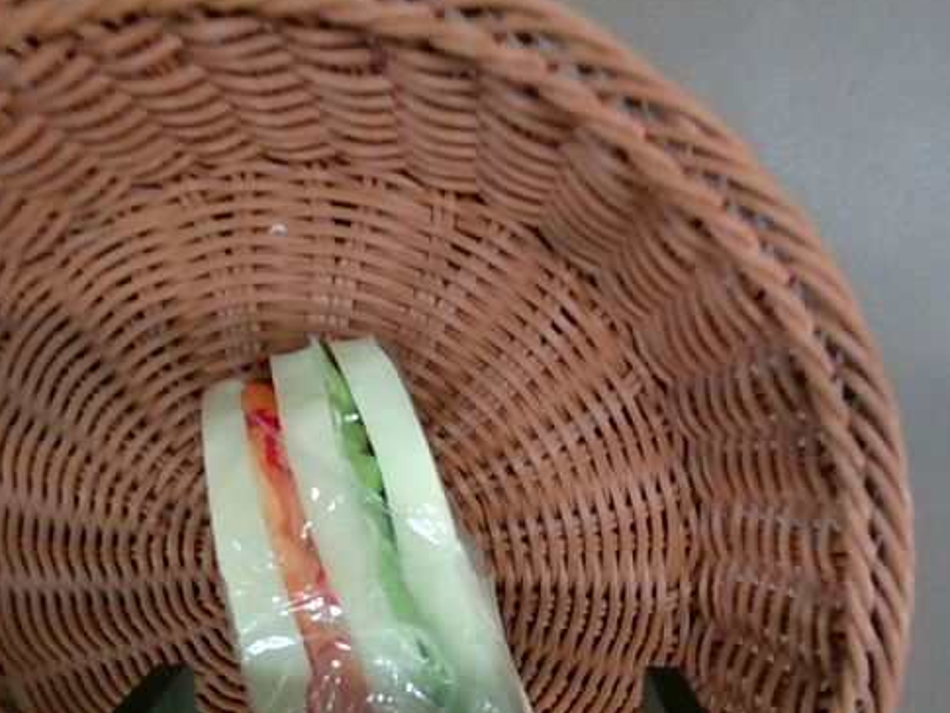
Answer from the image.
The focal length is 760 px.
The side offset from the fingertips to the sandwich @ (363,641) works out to 0.010 metres left.
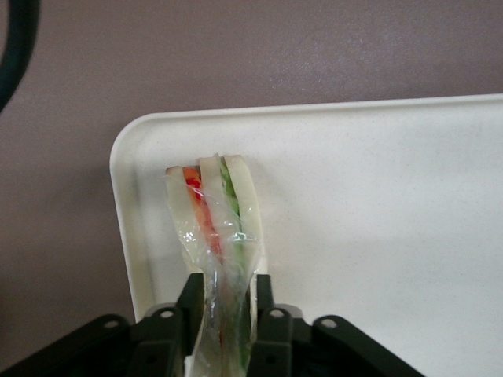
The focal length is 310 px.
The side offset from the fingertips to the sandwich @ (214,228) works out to 0.009 metres left.
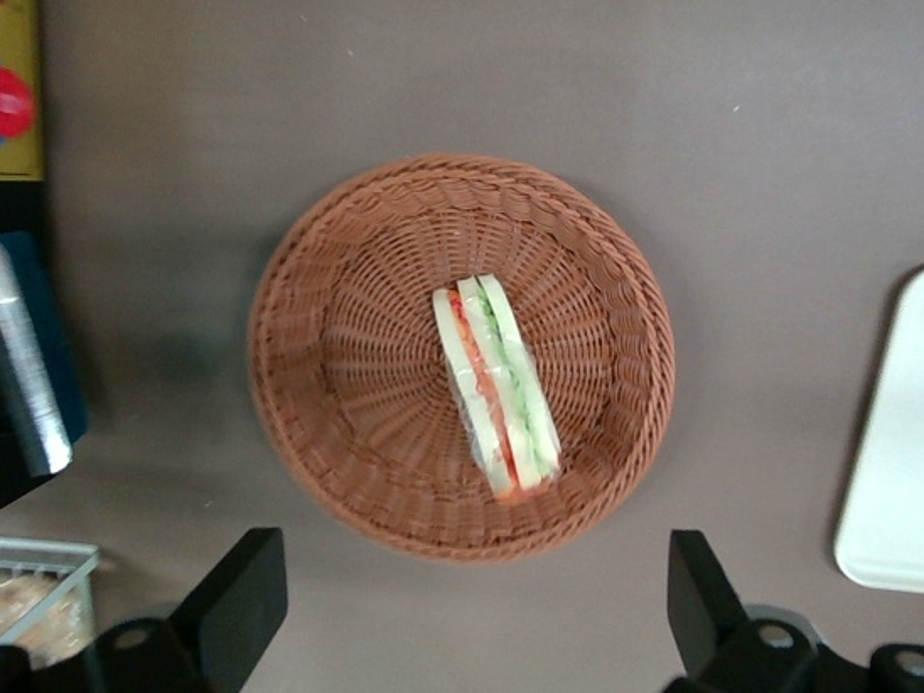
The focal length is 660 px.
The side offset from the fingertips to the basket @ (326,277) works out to 0.133 metres left.
